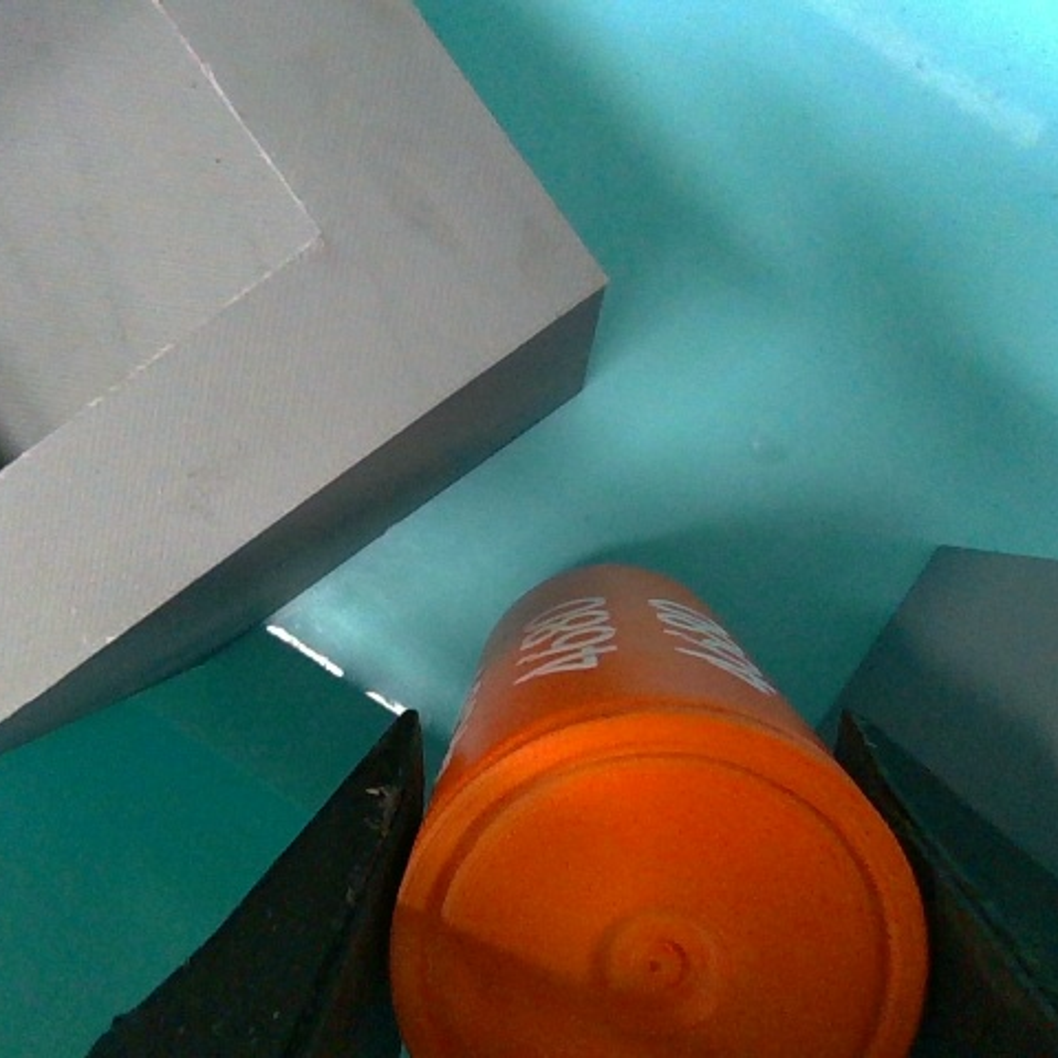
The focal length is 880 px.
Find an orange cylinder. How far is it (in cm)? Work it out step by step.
Pixel: (653, 871)
Opposite edges: (428, 812), (873, 812)
Apparent size = 873 - 428 = 445 px
Actual size ~ 3.6 cm
Depth = focal length * actual size / apparent size = 880 * 3.6 / 445 = 7.1 cm
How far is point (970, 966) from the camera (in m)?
0.070
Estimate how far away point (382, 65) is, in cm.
8.3
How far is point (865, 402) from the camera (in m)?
0.162
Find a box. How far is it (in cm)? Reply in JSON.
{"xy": [272, 358], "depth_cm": 8.4}
